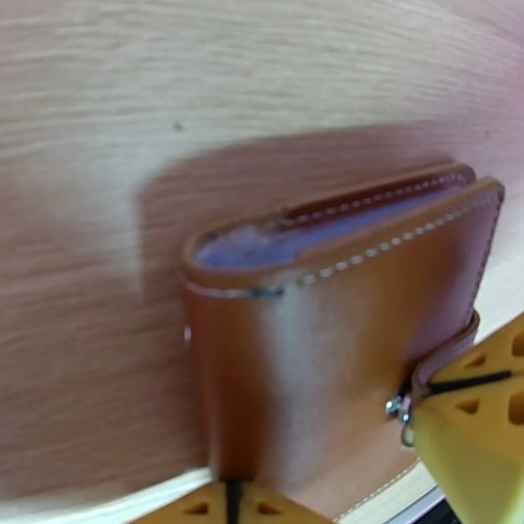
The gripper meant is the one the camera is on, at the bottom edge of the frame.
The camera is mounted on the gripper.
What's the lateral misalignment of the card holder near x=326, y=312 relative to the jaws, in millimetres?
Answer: From here, 14 mm right.
